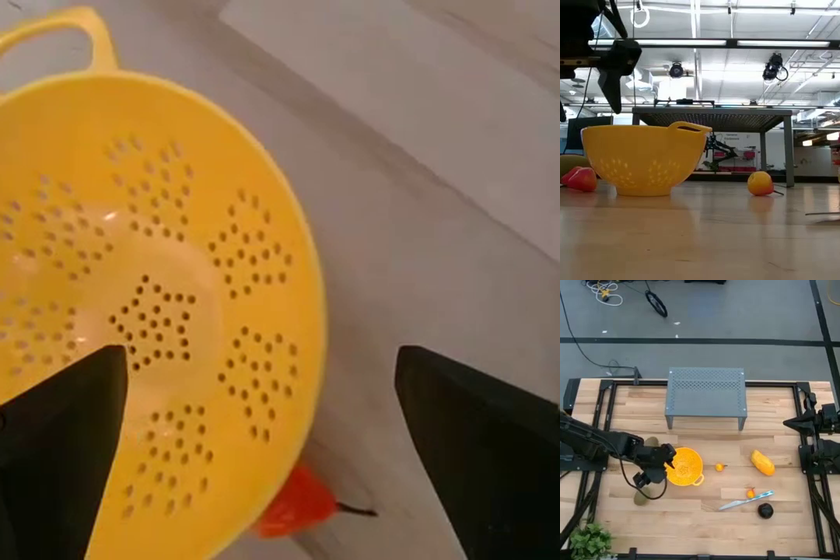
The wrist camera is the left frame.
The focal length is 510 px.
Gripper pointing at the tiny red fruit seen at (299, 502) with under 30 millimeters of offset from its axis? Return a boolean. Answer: False
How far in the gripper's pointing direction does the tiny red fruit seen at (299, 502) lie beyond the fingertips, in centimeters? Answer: 3.6 centimeters
